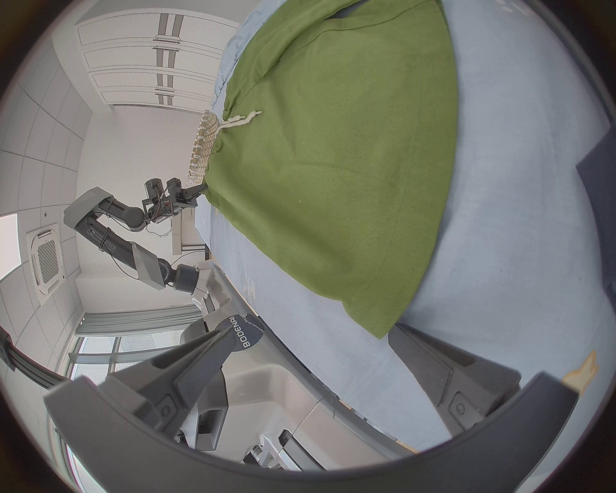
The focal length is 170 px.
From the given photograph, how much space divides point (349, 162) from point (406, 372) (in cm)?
13.9

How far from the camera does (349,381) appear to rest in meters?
0.112

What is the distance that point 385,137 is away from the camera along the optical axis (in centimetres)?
8.1

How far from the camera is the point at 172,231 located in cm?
258.9

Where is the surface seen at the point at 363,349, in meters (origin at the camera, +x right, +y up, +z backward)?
(0.039, -0.071, -0.103)

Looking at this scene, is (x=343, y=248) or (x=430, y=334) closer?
(x=430, y=334)

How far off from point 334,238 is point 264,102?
22.9cm

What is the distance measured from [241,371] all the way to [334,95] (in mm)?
297

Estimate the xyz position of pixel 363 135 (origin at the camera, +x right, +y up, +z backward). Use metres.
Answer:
(0.036, 0.072, -0.092)

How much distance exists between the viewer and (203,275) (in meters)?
0.435

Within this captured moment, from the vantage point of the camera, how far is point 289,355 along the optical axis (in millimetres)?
186

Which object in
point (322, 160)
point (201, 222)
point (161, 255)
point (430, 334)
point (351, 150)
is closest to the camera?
point (430, 334)

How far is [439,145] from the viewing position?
0.060m

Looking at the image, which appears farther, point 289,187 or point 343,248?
point 289,187

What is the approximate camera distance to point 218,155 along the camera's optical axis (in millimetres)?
328

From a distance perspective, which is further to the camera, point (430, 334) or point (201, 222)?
point (201, 222)

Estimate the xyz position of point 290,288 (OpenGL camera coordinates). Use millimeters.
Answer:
(-17, -41, -166)

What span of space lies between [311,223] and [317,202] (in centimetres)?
1.7

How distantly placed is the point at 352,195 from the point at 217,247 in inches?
16.53

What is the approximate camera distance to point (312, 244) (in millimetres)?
121

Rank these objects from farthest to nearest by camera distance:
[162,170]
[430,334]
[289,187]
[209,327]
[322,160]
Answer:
[162,170]
[209,327]
[289,187]
[322,160]
[430,334]

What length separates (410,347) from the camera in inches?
2.55

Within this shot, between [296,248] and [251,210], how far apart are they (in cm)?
7.9
